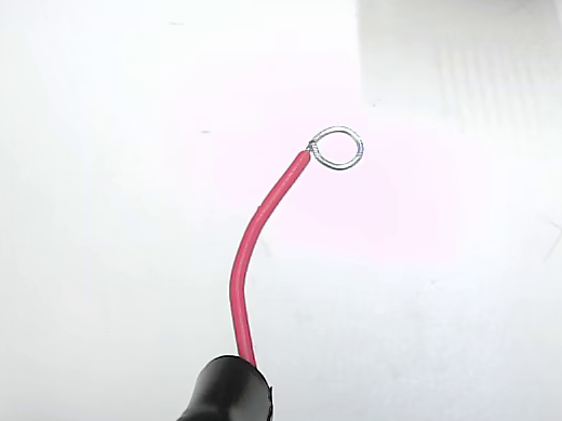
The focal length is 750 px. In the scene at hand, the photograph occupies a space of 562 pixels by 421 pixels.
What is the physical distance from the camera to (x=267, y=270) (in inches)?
9.95

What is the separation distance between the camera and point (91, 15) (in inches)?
12.09

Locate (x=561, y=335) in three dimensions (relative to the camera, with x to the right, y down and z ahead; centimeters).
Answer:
(9.6, 4.3, 23.9)

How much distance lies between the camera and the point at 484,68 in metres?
0.288

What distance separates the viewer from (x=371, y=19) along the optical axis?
0.300 meters

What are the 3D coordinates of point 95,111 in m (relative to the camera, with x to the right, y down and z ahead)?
(-0.073, -0.039, 0.284)

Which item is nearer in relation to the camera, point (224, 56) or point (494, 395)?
point (494, 395)

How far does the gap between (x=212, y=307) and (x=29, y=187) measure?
0.087 meters

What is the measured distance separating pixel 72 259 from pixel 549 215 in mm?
173

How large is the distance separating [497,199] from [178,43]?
141mm

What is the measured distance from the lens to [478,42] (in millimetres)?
294

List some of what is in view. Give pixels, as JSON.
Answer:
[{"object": "red wire", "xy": [246, 246]}]

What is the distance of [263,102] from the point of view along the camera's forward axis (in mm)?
283

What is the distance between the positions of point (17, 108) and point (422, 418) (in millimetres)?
198

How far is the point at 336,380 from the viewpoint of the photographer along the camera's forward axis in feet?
0.772

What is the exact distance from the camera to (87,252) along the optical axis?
257mm
